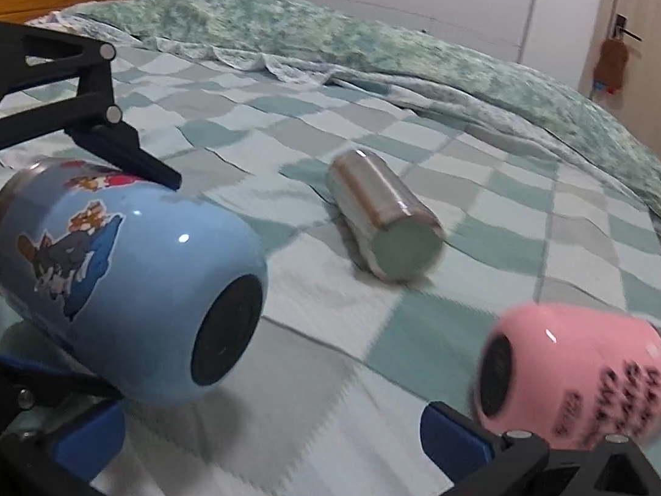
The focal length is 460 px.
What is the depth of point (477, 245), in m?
0.408
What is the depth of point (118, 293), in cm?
13.6
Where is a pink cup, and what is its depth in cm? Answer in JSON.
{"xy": [578, 376], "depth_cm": 17.8}
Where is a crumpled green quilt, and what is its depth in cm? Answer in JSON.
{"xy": [395, 46], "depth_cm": 90.2}
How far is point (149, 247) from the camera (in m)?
0.139
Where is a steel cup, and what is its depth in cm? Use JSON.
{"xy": [386, 223], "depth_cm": 31.6}
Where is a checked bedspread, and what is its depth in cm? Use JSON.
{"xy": [334, 394], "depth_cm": 23.5}
